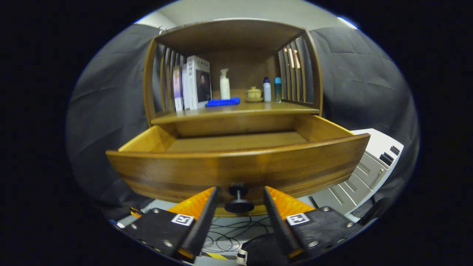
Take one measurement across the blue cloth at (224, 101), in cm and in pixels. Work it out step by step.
Actual span ≈ 14.4 cm
Edges: (206, 103), (240, 100)
Span in pixels = √((240 − 206)² + (103 − 100)²) = 34 px
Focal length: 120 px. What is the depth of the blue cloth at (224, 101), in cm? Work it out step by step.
Depth = focal length × actual span ÷ span in pixels = 120 × 14.4 ÷ 34 = 50.8 cm
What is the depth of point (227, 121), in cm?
45.8
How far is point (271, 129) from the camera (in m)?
0.481
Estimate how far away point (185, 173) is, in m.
0.136
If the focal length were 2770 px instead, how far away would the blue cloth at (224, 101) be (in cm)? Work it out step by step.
Depth = focal length × actual span ÷ span in pixels = 2770 × 14.4 ÷ 34 = 1173.2 cm
